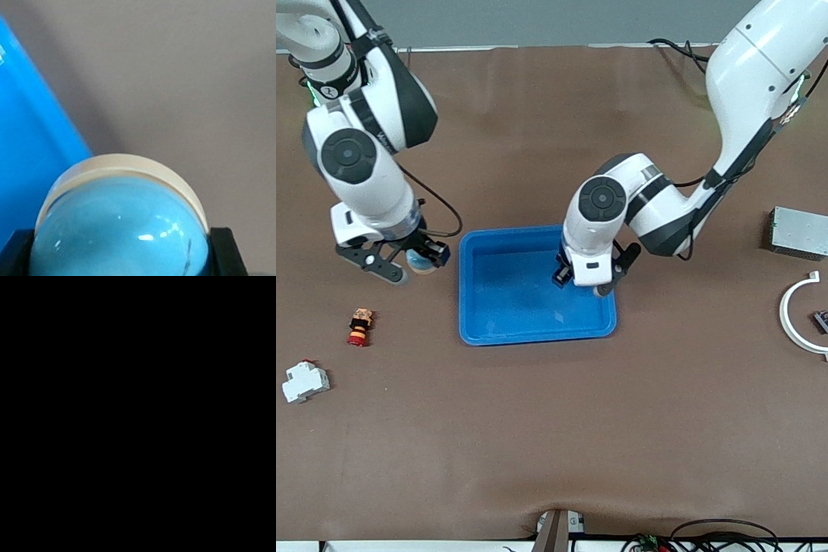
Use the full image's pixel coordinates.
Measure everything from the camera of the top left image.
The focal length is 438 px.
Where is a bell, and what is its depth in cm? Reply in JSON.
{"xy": [119, 267], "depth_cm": 11.9}
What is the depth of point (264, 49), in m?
0.322
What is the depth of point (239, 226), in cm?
34.2
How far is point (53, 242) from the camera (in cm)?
12.6
